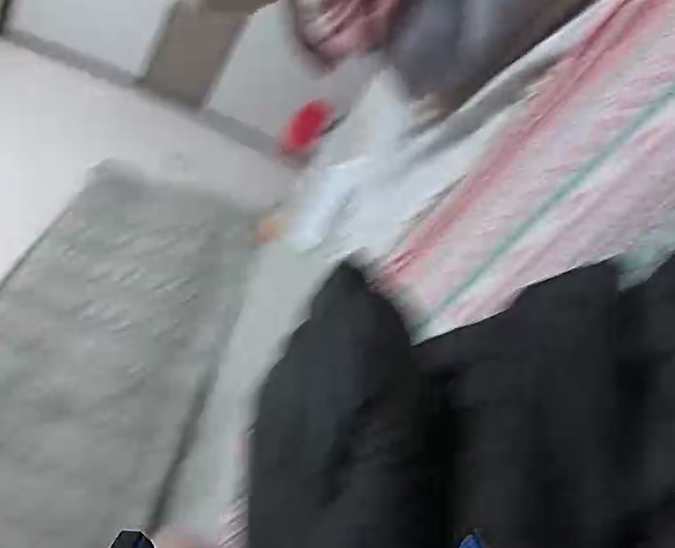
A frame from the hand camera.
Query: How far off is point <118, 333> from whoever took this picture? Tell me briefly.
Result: Point <118, 333> appears at a camera distance of 50.5 inches.
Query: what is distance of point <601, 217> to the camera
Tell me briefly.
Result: The camera depth at point <601, 217> is 13.4 inches.
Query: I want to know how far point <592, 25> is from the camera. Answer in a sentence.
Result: Relative to the camera, point <592, 25> sits at a depth of 17.6 inches.
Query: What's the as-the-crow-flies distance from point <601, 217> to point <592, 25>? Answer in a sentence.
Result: Point <592, 25> lies at a distance from point <601, 217> of about 9.1 inches.
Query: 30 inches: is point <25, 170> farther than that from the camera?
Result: yes
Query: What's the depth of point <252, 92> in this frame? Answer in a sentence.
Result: From where the picture was taken, point <252, 92> is about 77.2 inches away.
